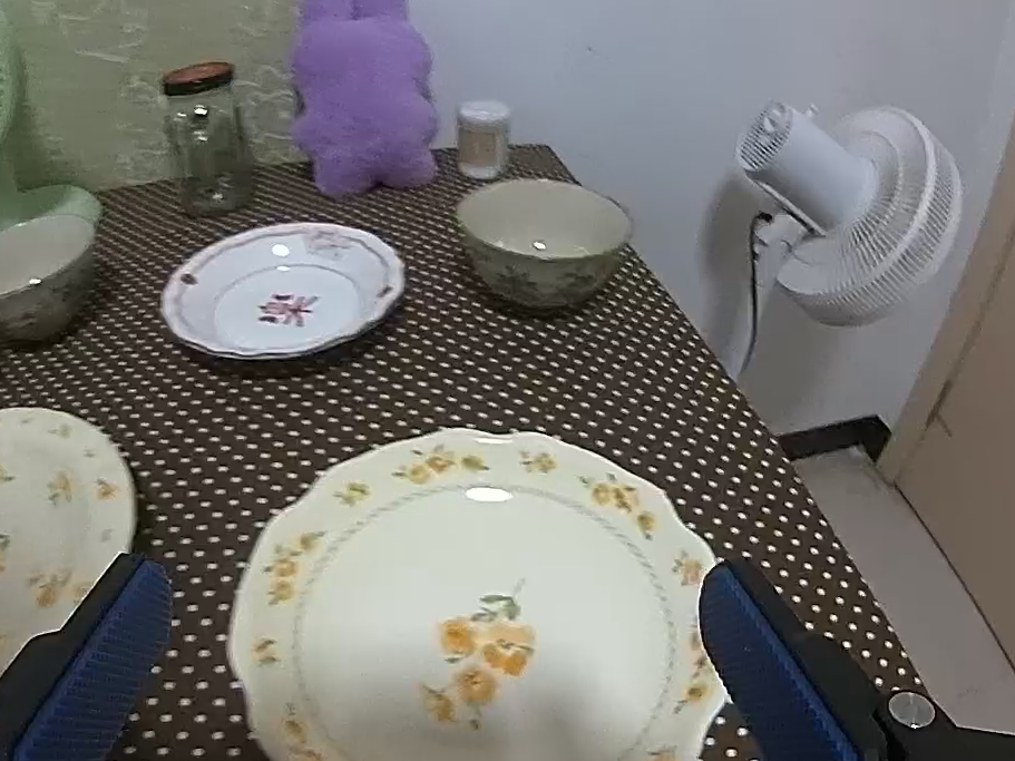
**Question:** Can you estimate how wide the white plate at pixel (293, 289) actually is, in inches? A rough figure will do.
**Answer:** Somewhere near 7 in.

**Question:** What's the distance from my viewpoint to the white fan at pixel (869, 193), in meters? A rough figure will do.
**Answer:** Roughly 0.66 m.

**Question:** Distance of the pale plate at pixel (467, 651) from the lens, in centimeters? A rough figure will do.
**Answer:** 28 cm, roughly.

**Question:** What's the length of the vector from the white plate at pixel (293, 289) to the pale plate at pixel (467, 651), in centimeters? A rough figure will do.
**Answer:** 32 cm or so.

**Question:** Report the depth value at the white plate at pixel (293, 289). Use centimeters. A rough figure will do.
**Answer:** It's roughly 52 cm from the lens.

